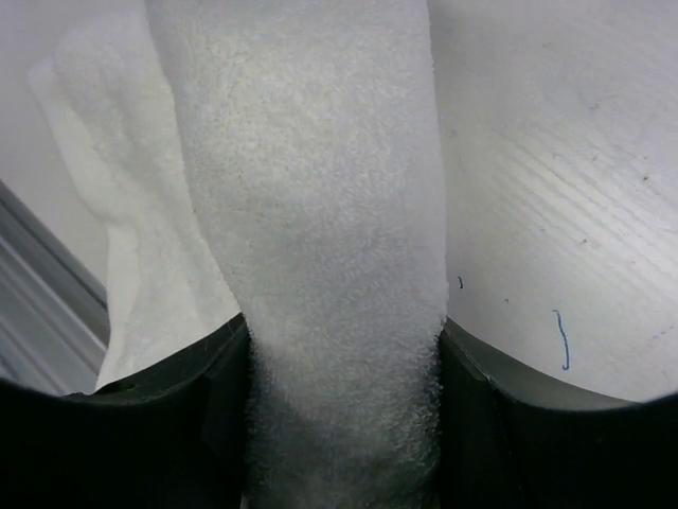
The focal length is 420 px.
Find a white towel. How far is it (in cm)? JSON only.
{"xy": [304, 98], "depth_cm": 10.2}
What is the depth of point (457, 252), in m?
0.17
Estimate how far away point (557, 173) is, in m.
0.16
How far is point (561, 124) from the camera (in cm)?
15.8
